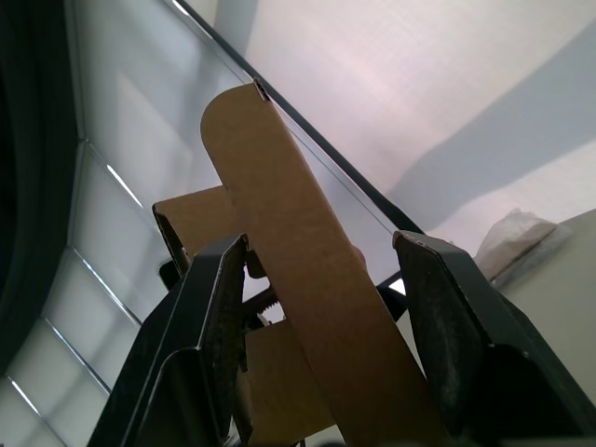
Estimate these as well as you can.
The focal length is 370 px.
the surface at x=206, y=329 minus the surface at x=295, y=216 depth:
-3cm.
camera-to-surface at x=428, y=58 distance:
74cm.
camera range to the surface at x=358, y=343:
8cm.
